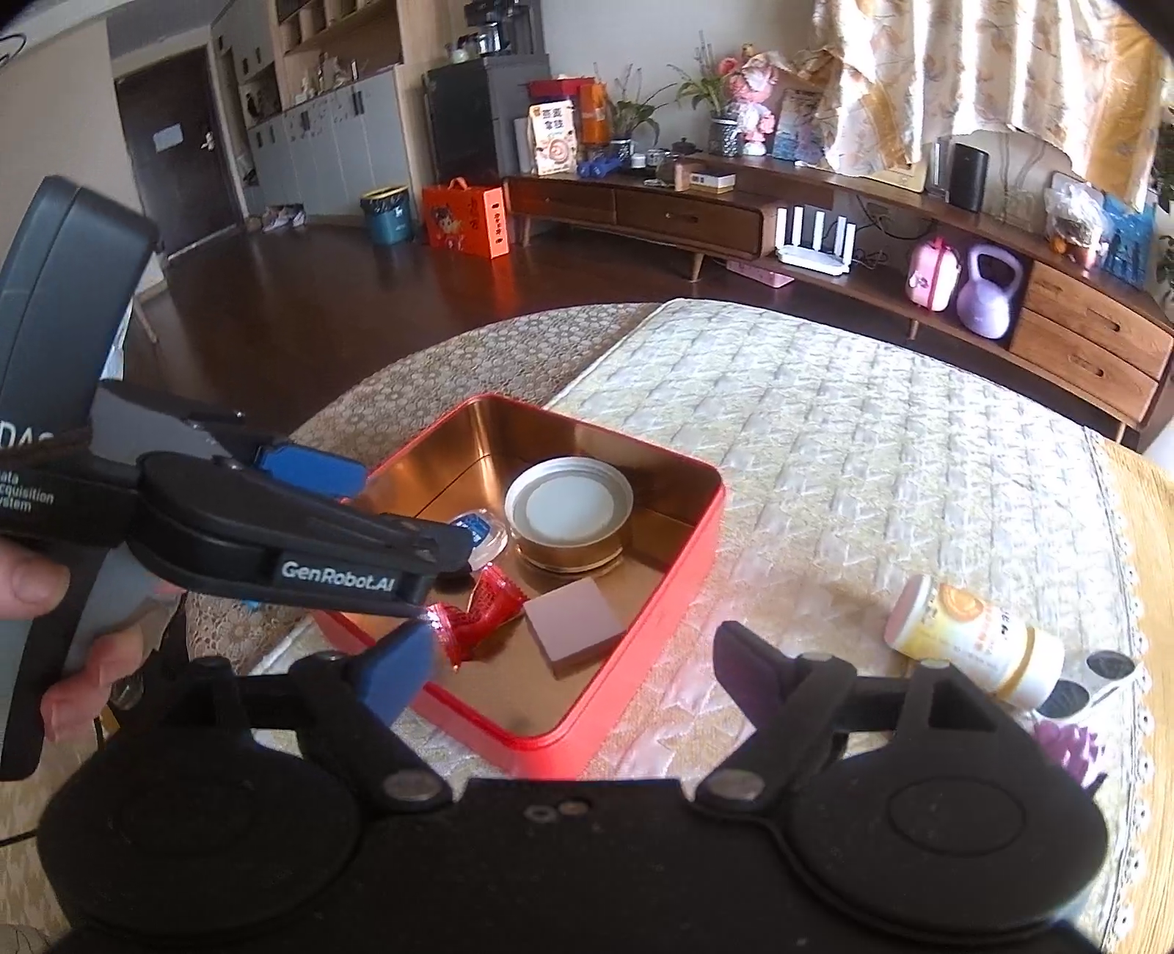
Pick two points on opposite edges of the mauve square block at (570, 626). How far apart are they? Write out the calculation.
Actual size ≈ 4.2 cm
Endpoints: (536, 642), (611, 609)
Apparent size = √((611 − 536)² + (642 − 609)²) = 82 px
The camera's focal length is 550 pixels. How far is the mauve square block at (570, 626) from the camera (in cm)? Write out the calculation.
Distance = focal length × actual size ÷ apparent size = 550 × 4.2 ÷ 82 = 28.2 cm
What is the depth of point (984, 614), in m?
0.222
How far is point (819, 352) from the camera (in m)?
0.487
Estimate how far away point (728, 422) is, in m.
0.423
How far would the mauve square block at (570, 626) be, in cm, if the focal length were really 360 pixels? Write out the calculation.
Distance = focal length × actual size ÷ apparent size = 360 × 4.2 ÷ 82 = 18.4 cm
